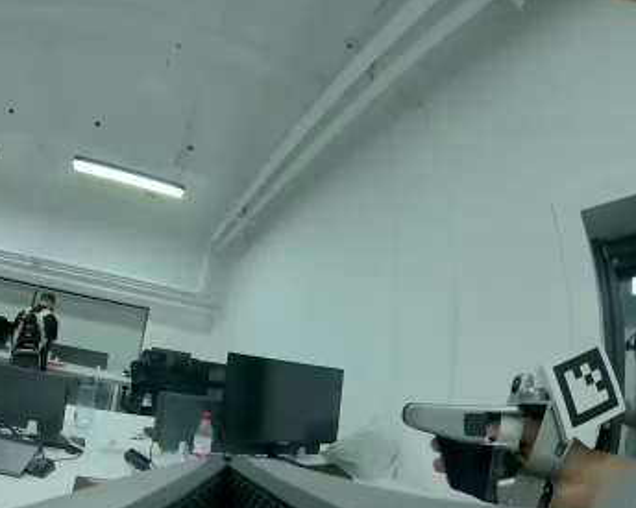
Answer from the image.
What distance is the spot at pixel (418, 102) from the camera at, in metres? 1.84 meters.
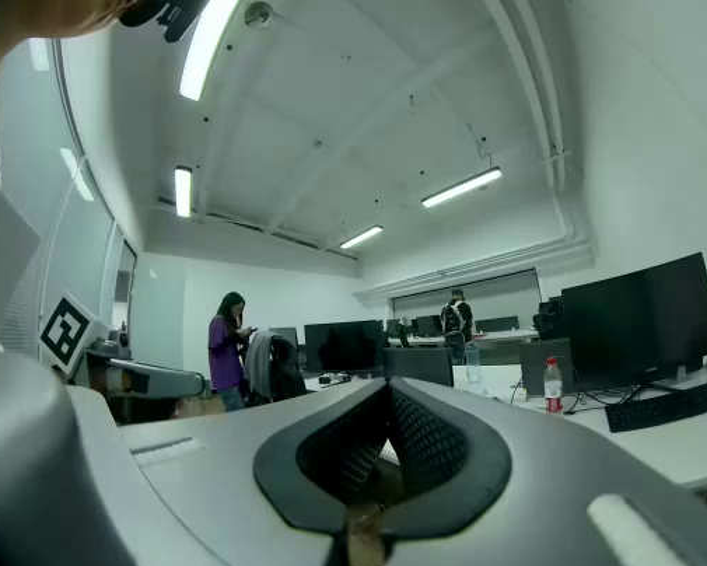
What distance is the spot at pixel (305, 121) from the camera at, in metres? 2.24 meters.
